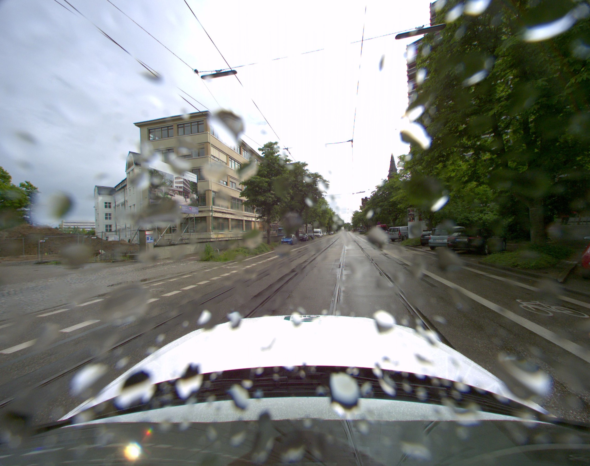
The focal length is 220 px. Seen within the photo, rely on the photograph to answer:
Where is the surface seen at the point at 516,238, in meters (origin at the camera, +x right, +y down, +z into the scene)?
(16.89, 0.53, 17.15)

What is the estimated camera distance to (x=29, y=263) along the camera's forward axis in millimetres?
17421

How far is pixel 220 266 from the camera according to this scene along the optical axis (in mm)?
11912

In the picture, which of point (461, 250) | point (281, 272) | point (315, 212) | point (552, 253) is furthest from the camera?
point (315, 212)

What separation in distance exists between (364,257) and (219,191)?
3213 cm

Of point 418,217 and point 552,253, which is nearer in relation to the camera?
point 552,253

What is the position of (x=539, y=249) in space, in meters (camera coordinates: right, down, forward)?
(10.55, 0.77, 9.70)

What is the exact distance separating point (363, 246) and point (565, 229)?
1529 cm

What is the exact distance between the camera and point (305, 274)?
802 centimetres

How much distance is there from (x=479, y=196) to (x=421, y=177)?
73.3ft

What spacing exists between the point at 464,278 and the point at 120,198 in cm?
9092

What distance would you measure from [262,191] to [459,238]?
1661 centimetres

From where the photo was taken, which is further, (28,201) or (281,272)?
(28,201)

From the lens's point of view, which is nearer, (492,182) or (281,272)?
(281,272)

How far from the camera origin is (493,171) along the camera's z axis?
13.2 metres

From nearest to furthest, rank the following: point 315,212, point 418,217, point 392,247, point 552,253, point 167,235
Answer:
point 552,253 < point 392,247 < point 418,217 < point 167,235 < point 315,212

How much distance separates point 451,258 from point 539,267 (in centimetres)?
378

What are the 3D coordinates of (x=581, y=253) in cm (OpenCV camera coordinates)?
(775, 59, 606)

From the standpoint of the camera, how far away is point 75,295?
651cm

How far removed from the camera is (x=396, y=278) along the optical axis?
6.83 m

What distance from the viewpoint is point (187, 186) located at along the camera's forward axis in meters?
18.4

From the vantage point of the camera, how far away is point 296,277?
727cm

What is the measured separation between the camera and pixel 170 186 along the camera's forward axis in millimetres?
16497
